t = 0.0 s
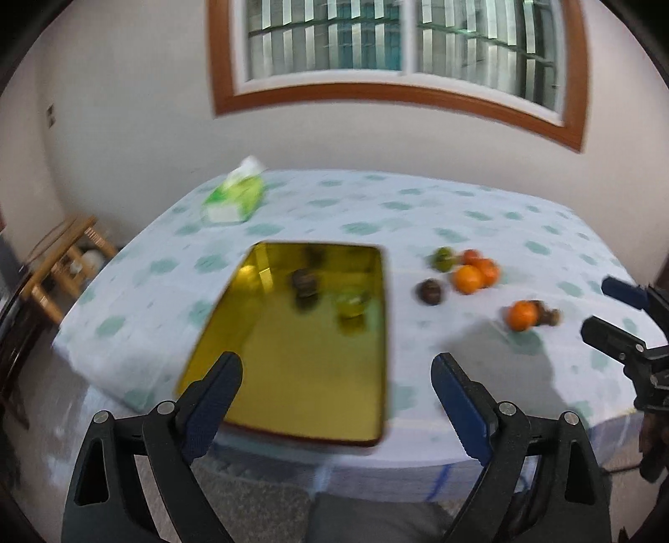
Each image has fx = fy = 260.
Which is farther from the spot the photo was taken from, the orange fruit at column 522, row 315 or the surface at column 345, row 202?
In this photo, of the orange fruit at column 522, row 315 and the surface at column 345, row 202, the more distant one is the surface at column 345, row 202.
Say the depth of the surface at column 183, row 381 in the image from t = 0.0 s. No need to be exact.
The surface at column 183, row 381 in the image from t = 0.0 s appears at a camera distance of 18 cm.
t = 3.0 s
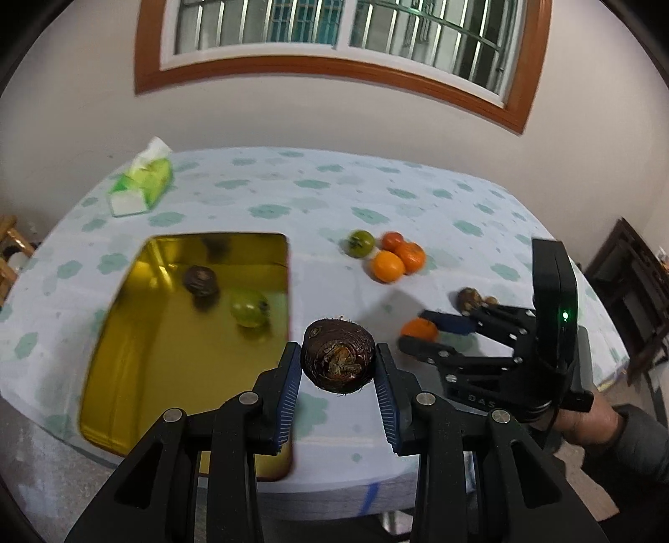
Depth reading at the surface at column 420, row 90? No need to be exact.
The surface at column 420, row 90 sits 66 cm from the camera.
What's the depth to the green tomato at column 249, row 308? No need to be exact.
Relative to the camera, the green tomato at column 249, row 308 sits at a depth of 23 cm.
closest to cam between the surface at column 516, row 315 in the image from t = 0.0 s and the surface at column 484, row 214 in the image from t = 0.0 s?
Out of the surface at column 516, row 315 in the image from t = 0.0 s and the surface at column 484, row 214 in the image from t = 0.0 s, closest to the camera is the surface at column 516, row 315 in the image from t = 0.0 s.
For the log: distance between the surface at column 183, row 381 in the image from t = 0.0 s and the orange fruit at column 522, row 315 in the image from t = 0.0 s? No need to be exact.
From the surface at column 183, row 381 in the image from t = 0.0 s to the orange fruit at column 522, row 315 in the image from t = 0.0 s it is 37 cm.
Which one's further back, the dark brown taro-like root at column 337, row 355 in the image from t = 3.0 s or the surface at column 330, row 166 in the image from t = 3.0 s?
Checking the dark brown taro-like root at column 337, row 355 in the image from t = 3.0 s against the surface at column 330, row 166 in the image from t = 3.0 s, the farther from the camera turns out to be the surface at column 330, row 166 in the image from t = 3.0 s.
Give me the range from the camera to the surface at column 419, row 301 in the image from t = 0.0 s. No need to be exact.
Relative to the camera, the surface at column 419, row 301 in the image from t = 0.0 s sits at a depth of 32 cm.
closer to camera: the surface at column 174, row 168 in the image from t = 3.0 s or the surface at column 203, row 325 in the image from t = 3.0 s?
Of the two, the surface at column 174, row 168 in the image from t = 3.0 s and the surface at column 203, row 325 in the image from t = 3.0 s, the one nearest the camera is the surface at column 203, row 325 in the image from t = 3.0 s.
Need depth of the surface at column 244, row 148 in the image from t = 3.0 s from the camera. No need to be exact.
Seen from the camera, the surface at column 244, row 148 in the image from t = 3.0 s lies at a depth of 60 cm.
